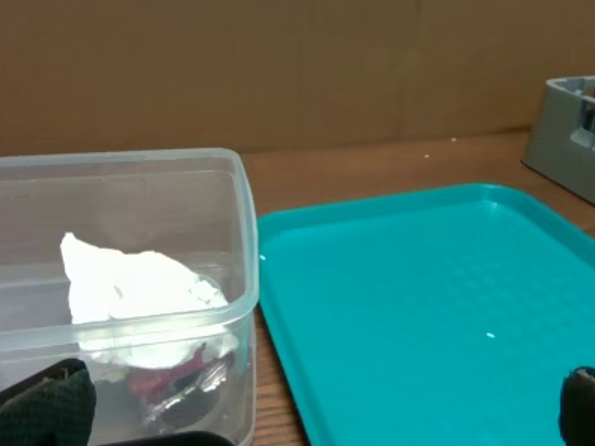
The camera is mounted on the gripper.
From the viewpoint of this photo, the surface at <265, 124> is 608mm away.
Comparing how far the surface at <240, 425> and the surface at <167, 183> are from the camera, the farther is the surface at <167, 183>.
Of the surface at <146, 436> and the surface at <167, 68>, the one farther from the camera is the surface at <167, 68>.
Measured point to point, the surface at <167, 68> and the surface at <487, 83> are 412mm apart.
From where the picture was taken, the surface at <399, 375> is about 312mm away.
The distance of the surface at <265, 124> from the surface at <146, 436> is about 432mm.
